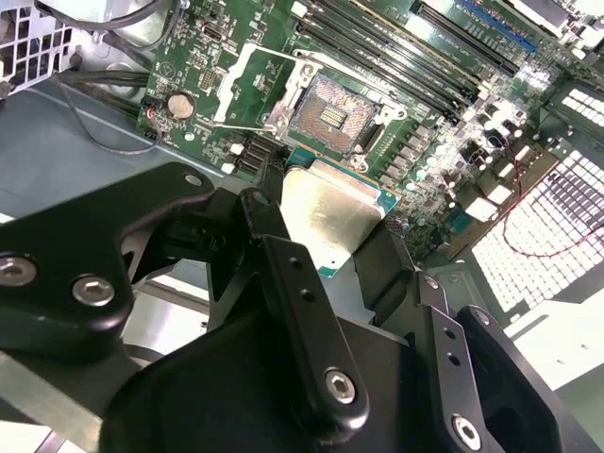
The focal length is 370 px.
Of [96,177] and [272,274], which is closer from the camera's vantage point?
[272,274]

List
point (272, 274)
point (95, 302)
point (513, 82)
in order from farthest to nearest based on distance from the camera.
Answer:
point (513, 82) → point (272, 274) → point (95, 302)

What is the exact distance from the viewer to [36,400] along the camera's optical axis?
57 millimetres

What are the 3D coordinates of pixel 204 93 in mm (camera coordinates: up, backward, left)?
(105, -299, 78)

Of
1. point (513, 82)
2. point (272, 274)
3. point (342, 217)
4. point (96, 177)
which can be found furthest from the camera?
point (513, 82)

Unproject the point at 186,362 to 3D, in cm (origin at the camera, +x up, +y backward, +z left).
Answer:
(-2.3, -6.3, 1.9)

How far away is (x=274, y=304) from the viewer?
0.078m

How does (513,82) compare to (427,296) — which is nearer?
(427,296)

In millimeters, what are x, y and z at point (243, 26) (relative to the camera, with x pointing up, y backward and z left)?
(144, -270, 41)

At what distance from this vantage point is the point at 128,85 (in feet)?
1.002

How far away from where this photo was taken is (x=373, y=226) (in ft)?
0.500

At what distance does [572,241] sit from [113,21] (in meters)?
0.319

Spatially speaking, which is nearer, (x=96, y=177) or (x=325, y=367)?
(x=325, y=367)

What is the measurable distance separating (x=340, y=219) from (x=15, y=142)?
227 mm

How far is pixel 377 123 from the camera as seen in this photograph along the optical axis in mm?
306

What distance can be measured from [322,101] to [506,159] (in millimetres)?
163

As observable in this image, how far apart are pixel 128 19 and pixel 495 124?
0.898 ft

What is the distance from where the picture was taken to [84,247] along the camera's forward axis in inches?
2.71

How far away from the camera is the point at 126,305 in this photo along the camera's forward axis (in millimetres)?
64

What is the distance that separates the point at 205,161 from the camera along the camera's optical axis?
13.17 inches

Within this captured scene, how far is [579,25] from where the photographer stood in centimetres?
26.1

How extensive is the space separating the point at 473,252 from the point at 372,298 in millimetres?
235
